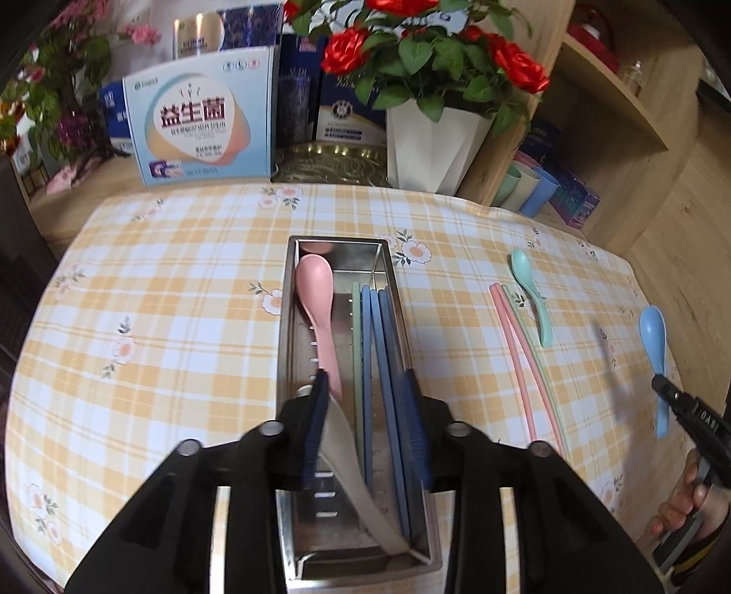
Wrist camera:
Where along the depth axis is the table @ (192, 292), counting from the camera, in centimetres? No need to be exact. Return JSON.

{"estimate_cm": 25}

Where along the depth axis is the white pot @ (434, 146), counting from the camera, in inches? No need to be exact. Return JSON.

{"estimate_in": 14}

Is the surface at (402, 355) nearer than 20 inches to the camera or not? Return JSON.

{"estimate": true}

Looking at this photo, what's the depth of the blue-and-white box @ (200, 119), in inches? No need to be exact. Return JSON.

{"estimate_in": 13}

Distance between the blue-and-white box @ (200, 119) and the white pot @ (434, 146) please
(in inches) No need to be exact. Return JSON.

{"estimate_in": 15}

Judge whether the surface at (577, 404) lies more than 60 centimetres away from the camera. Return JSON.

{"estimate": false}

